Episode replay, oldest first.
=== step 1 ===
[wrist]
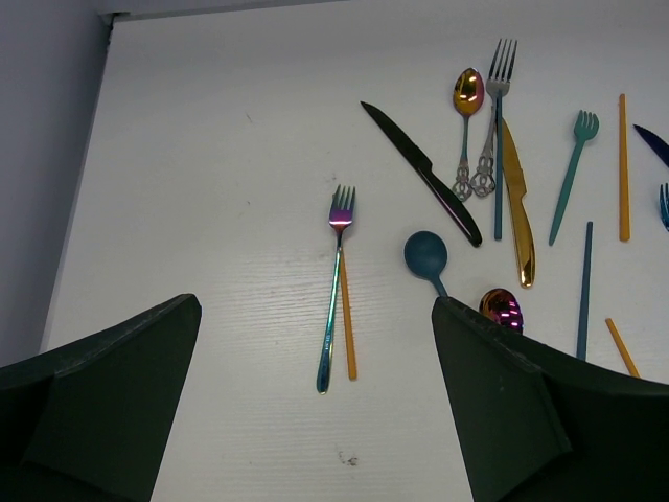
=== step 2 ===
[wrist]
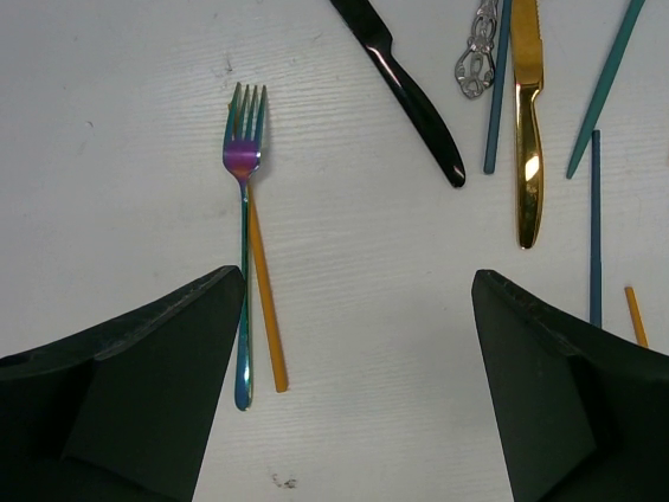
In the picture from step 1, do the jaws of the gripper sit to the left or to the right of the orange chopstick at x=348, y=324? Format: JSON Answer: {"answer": "left"}
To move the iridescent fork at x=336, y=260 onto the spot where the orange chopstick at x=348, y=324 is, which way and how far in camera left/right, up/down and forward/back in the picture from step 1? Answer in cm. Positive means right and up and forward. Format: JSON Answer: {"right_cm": 1.0, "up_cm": -5.8, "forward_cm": -2.3}
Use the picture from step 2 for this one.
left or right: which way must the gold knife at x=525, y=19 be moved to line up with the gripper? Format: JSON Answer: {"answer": "left"}
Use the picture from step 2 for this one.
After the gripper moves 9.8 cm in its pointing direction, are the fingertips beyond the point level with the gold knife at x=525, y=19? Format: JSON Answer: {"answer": false}
